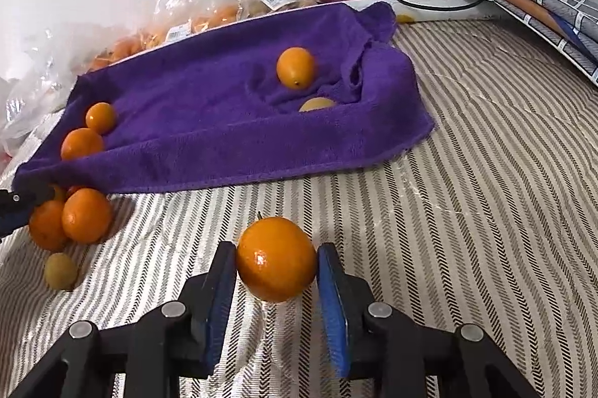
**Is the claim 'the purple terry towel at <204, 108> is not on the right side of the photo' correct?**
yes

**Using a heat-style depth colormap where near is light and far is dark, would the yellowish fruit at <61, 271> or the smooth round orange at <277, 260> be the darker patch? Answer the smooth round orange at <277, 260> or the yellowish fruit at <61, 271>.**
the yellowish fruit

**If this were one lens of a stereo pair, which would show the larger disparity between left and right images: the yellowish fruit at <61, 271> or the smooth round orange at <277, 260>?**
the smooth round orange

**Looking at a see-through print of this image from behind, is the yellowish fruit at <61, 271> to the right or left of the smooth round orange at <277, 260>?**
right

